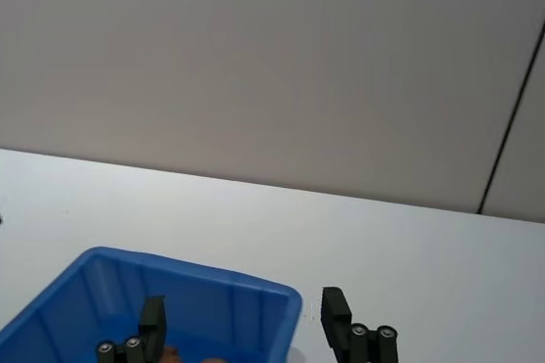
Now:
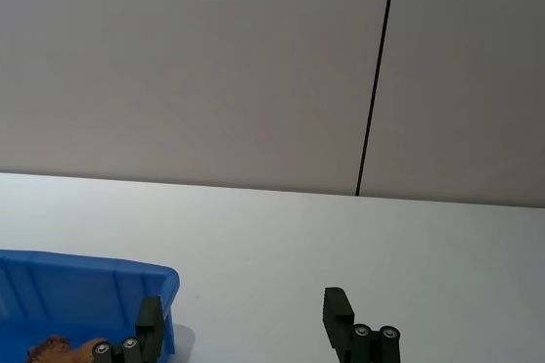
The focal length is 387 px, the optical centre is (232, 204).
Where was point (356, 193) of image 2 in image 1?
[478, 211]
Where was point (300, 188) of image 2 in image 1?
[412, 202]
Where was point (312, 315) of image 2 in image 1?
[439, 354]
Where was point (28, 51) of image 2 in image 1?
[139, 44]
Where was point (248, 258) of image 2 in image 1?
[358, 278]
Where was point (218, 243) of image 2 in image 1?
[323, 256]
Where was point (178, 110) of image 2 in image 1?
[285, 110]
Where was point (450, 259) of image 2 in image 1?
out of view
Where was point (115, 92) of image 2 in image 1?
[221, 88]
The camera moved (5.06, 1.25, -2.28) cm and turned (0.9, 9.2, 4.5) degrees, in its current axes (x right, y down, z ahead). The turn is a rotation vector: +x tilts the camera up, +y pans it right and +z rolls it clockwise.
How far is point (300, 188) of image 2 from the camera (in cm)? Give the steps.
Same point in image 1: (412, 202)
Lens distortion: small
Corrected for the turn = (412, 202) rotated by (-0.9, -9.2, -4.5) degrees = (341, 197)
Parallax in x = 341 - 300 = 41 px
Pixels from centre = 341 - 232 = 109 px
Depth = (focal length * move right - pixels from centre * move ahead) / parallax = (387 * 5.06 - 109 * (-2.28)) / 41 = (1958.22 - (-248.52)) / 41 = 2206.74 / 41 = 53.8 cm
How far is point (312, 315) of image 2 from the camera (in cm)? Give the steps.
Same point in image 1: (439, 354)
Lens distortion: small
Corrected for the turn = (439, 354) rotated by (-0.9, -9.2, -4.5) degrees = (376, 337)
Parallax in x = 376 - 312 = 64 px
Pixels from centre = 376 - 232 = 144 px
Depth = (focal length * move right - pixels from centre * move ahead) / parallax = (387 * 5.06 - 144 * (-2.28)) / 64 = (1958.22 - (-328.32)) / 64 = 2286.54 / 64 = 35.7 cm
